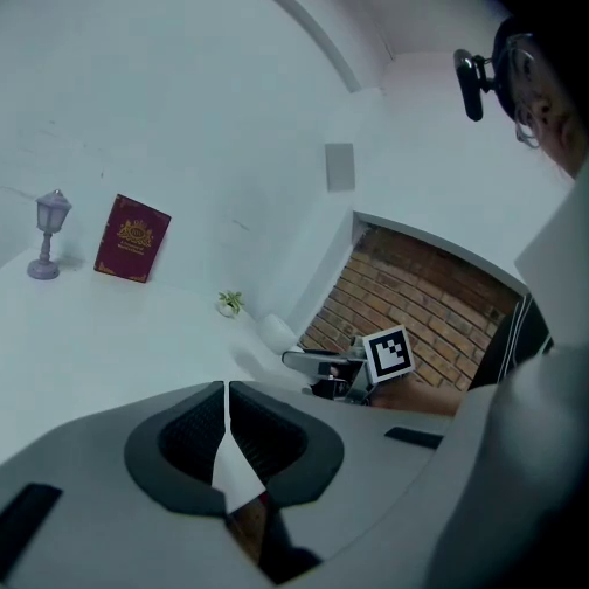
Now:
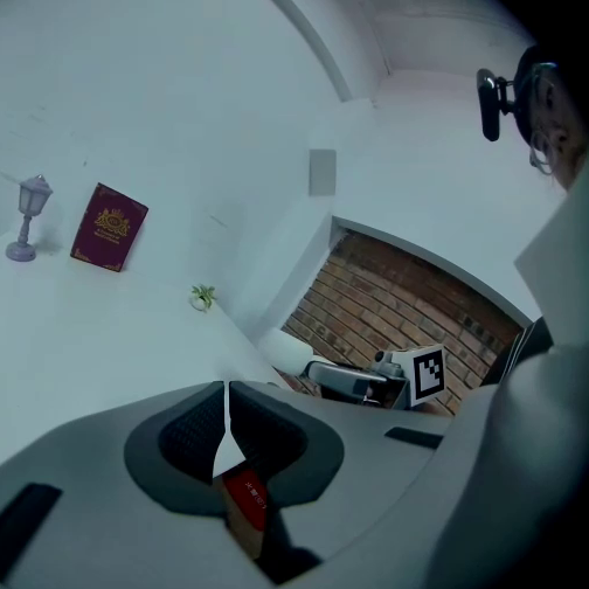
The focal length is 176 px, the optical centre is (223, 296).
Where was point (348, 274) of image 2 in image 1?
[373, 270]
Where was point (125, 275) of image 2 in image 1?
[151, 285]
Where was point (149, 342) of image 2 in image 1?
[185, 356]
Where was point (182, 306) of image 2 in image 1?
[209, 314]
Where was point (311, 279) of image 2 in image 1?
[335, 278]
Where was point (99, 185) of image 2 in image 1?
[119, 196]
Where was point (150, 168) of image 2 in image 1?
[169, 176]
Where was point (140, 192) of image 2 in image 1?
[162, 200]
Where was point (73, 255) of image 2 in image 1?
[97, 269]
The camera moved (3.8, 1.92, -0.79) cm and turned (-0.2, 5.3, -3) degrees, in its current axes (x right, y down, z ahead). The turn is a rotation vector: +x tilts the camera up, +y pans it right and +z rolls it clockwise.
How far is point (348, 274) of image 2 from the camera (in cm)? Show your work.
Same point in image 1: (373, 270)
Lens distortion: too large to triangulate
Depth ≈ 76.8 cm
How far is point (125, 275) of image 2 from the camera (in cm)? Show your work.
Same point in image 1: (151, 285)
Lens distortion: too large to triangulate
Depth ≈ 52.4 cm
